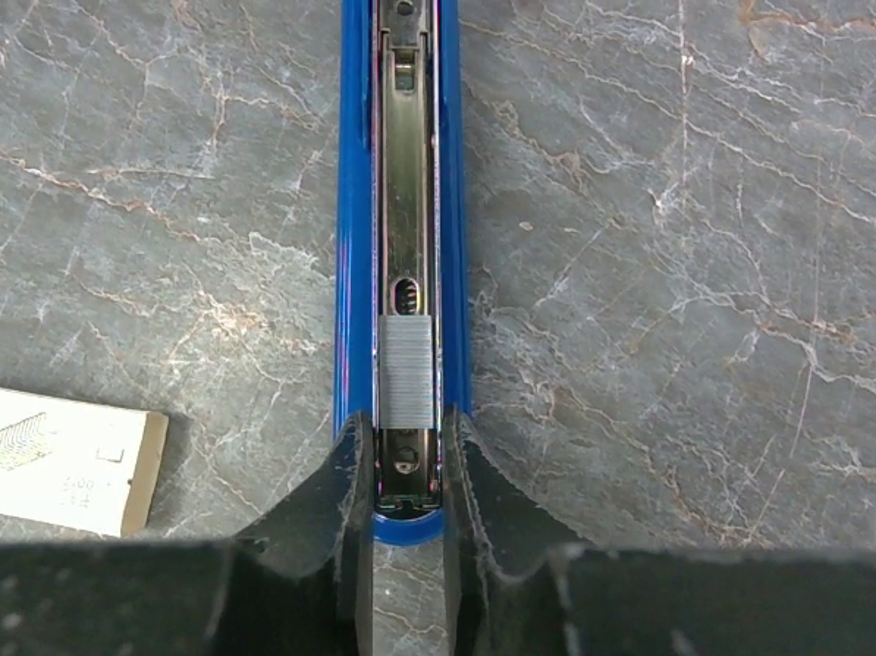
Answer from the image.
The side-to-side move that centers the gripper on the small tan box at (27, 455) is 10 cm to the left.
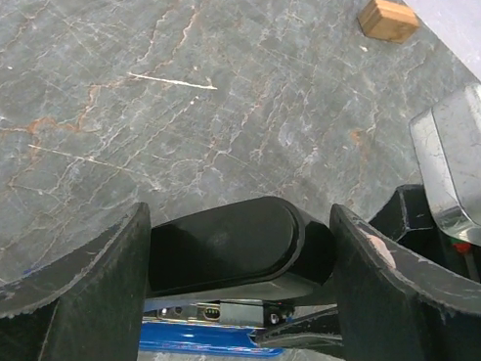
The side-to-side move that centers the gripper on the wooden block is 15 cm to the right.
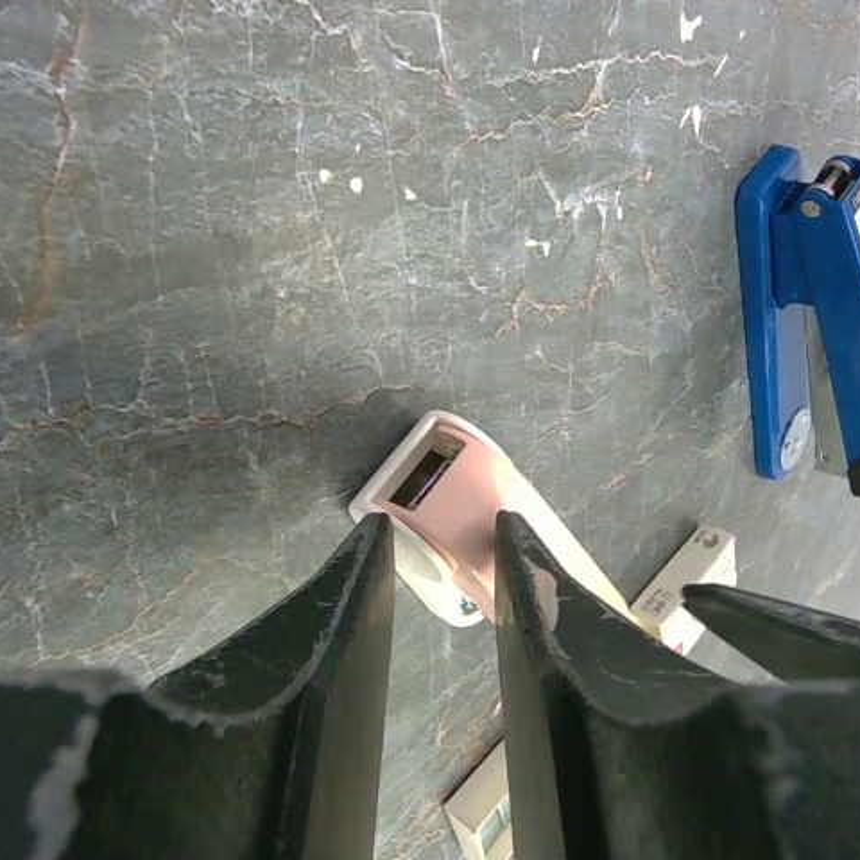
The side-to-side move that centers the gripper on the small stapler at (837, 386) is 14 cm to the right.
